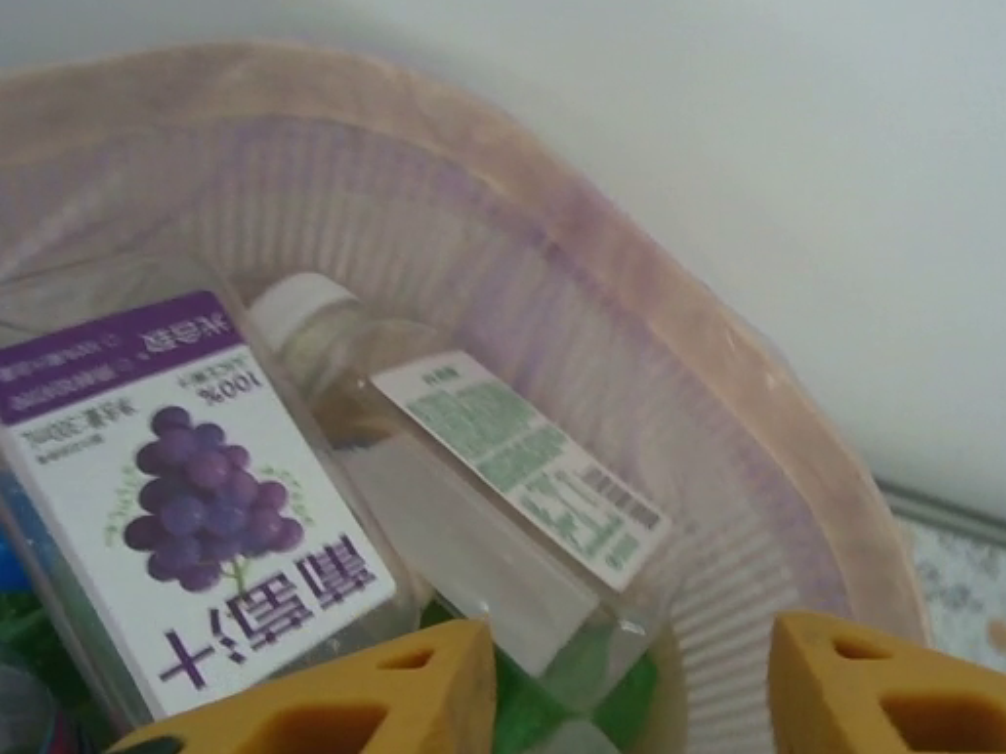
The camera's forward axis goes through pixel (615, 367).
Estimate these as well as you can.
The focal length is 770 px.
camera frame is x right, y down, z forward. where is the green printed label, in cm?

(-2.9, 2.9, 23.0)

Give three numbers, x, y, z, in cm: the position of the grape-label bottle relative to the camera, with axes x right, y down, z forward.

(-9.6, 2.7, 17.4)

